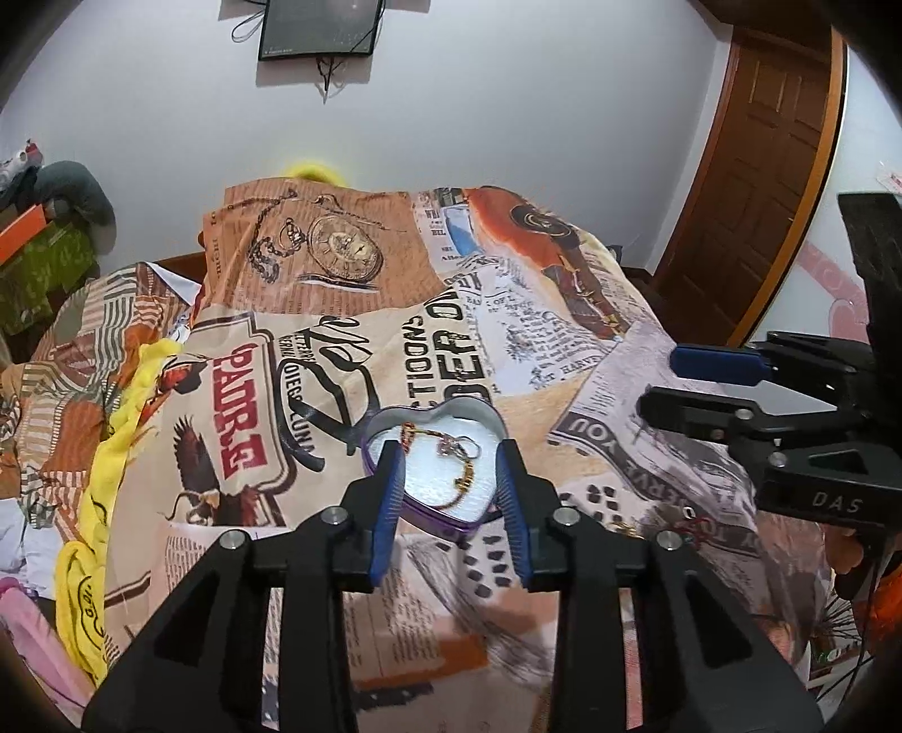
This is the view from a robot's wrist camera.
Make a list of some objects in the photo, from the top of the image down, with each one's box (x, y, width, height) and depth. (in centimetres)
1. purple heart-shaped tin: [360, 396, 148, 146]; 19.3 cm
2. gold jewelry piece: [400, 422, 81, 88]; 23.6 cm

